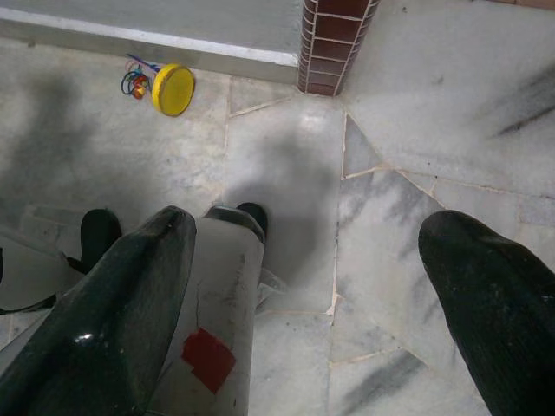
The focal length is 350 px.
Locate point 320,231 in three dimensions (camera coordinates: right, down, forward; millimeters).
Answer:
(78, 54, 630)

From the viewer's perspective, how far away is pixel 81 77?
0.633m

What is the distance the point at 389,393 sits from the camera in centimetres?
62.6

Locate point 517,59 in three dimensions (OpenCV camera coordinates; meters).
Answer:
(0.420, -0.248, 0.616)

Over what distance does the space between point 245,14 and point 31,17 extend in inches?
14.31

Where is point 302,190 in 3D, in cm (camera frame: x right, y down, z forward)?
(4.5, -2.0, 62.9)

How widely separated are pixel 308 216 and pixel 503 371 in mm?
563

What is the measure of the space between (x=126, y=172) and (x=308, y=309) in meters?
0.406

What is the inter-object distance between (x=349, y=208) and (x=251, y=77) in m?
0.290

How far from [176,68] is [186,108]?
0.276 ft

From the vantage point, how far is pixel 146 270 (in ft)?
0.223

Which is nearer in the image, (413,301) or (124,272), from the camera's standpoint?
(124,272)

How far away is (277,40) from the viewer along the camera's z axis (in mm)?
485

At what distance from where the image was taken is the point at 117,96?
0.631 meters

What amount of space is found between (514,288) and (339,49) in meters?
0.412

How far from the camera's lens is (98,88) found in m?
0.632

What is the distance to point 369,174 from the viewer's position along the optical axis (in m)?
0.628

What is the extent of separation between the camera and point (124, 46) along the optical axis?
1.891 ft

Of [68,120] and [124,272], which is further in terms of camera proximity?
[68,120]

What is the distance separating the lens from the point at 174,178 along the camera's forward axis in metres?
0.632
